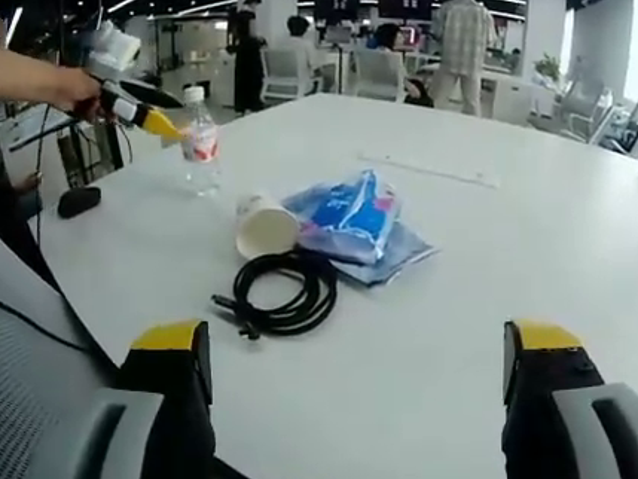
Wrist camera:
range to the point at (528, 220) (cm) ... 42
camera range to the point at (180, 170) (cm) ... 60
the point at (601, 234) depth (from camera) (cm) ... 37
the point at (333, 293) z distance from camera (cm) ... 32
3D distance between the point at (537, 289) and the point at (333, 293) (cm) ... 24
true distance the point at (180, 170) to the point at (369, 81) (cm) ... 253
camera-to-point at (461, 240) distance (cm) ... 39
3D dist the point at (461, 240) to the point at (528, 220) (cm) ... 15
